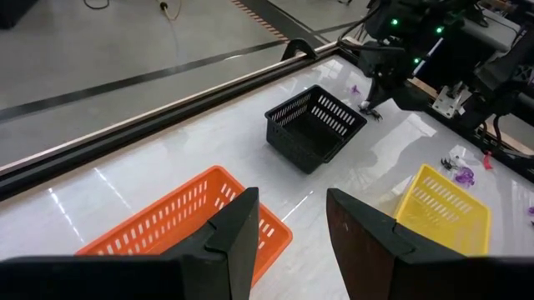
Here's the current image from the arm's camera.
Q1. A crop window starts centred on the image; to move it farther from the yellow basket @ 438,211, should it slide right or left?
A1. left

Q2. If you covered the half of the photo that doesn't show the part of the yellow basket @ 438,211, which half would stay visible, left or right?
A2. right

